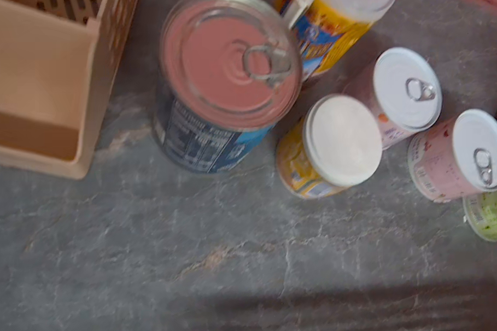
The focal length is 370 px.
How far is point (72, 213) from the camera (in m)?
0.262
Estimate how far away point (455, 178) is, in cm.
34.3
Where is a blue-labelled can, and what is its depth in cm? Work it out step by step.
Position in the image: (229, 65)
Endpoints: (160, 76), (299, 89)
Size in the image = √((299 − 160)² + (89 − 76)²) = 140 px
True size ≈ 8.2 cm
Depth = focal length × true size / size in the image = 370 × 8.2 / 140 = 21.7 cm
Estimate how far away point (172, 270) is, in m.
0.278
